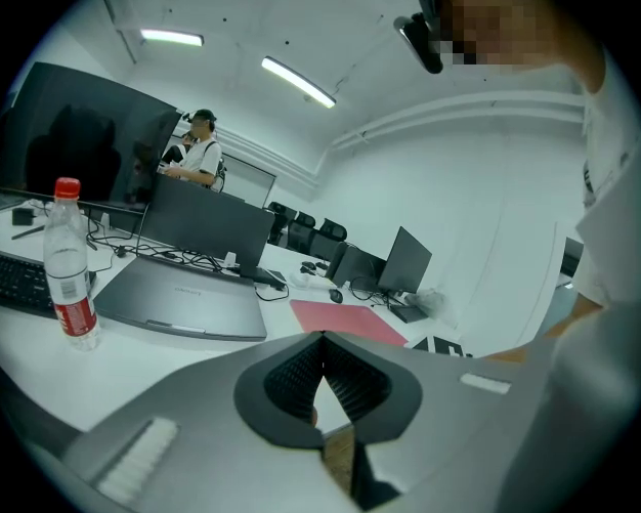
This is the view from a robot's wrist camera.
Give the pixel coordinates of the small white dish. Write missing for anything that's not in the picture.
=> missing
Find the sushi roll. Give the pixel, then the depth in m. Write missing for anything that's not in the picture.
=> missing
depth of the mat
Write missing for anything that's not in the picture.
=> approx. 0.57 metres
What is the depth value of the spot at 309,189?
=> approx. 3.77 metres
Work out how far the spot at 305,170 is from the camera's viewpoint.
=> approx. 2.90 metres
